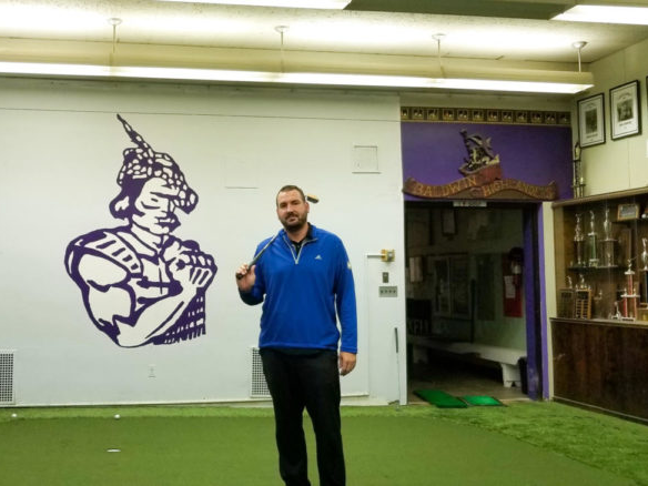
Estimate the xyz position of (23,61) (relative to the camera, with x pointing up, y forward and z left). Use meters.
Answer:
(1.43, 5.29, 2.36)

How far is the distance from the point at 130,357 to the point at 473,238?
5.00 m

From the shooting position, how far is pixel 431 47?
6.53m

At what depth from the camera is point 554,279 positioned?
7.29 m

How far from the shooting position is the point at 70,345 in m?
6.15

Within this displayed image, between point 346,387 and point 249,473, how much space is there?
8.36ft

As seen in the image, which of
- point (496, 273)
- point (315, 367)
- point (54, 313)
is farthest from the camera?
point (496, 273)

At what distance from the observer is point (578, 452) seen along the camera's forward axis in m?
4.99

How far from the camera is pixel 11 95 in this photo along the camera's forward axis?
242 inches

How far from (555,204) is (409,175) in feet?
4.99

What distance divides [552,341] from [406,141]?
8.12 feet

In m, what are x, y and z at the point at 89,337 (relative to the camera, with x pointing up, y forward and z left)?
(-0.87, 6.18, 2.14)

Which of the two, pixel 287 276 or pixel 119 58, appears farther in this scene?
pixel 119 58

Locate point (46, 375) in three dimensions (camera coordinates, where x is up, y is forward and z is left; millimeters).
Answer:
(-1203, 6096, 2515)

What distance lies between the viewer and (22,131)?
6.16 metres

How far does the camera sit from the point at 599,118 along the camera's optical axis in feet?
23.2

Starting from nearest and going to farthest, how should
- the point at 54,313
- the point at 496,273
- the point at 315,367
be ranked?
the point at 315,367, the point at 54,313, the point at 496,273

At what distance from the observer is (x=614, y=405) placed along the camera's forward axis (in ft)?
20.8

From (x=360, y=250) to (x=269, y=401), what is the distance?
1.69m

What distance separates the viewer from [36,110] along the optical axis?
6193mm

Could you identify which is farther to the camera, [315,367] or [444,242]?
[444,242]

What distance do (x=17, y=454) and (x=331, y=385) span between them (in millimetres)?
2593
